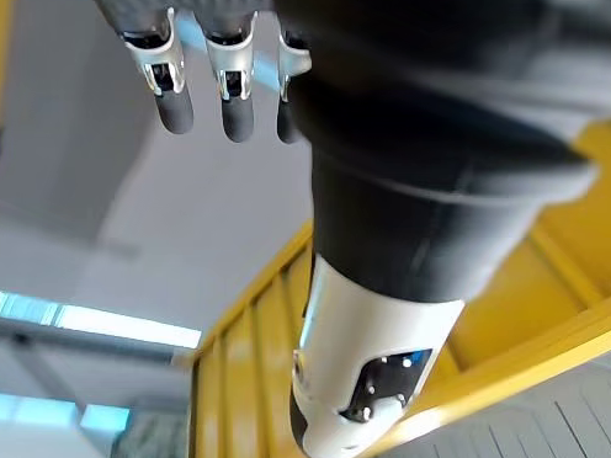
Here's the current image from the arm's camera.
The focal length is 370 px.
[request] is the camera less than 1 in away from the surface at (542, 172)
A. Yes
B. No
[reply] B. No
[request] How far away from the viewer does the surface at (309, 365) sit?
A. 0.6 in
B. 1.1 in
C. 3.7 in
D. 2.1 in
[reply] C. 3.7 in
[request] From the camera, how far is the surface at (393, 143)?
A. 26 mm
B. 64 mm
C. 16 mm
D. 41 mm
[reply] B. 64 mm
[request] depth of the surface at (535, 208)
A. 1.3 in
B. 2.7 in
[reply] B. 2.7 in
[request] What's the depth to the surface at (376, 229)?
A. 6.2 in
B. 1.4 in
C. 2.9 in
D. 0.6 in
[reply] C. 2.9 in
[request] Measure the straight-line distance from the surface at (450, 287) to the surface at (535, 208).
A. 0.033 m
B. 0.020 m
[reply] B. 0.020 m
